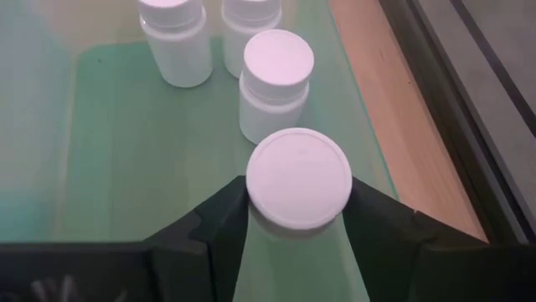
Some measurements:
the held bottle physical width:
1.4 in
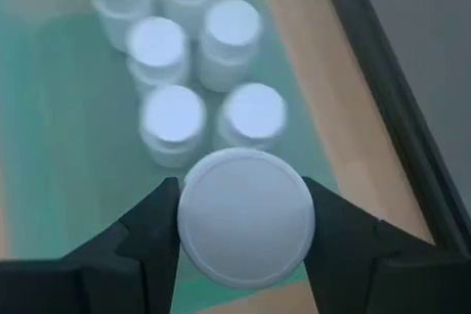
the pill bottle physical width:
1.3 in
